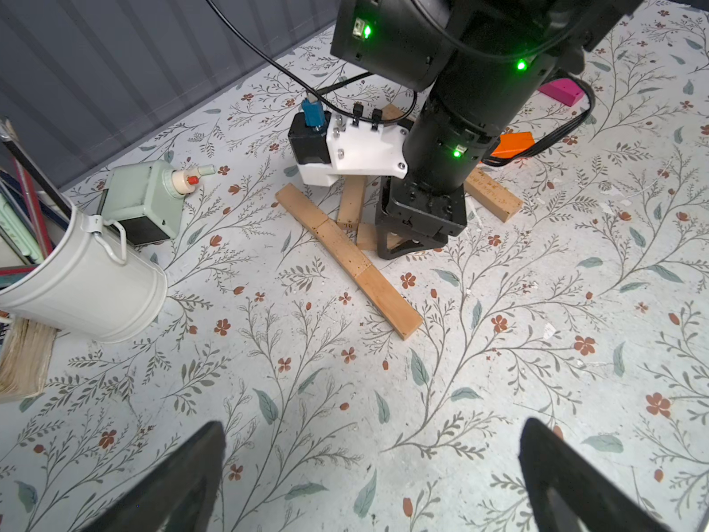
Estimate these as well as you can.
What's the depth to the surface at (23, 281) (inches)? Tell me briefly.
Looking through the camera, the surface at (23, 281) is about 9.0 inches away.
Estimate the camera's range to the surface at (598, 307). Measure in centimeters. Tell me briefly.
From where the picture was taken, the surface at (598, 307) is about 27.0 centimeters away.
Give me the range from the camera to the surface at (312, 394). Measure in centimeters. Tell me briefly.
Seen from the camera, the surface at (312, 394) lies at a depth of 27.2 centimeters.
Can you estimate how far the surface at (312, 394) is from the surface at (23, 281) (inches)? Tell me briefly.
Between the surface at (23, 281) and the surface at (312, 394), the distance is 8.9 inches.
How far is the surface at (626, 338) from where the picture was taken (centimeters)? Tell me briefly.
Looking through the camera, the surface at (626, 338) is about 25.5 centimeters away.
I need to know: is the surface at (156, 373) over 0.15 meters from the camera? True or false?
true
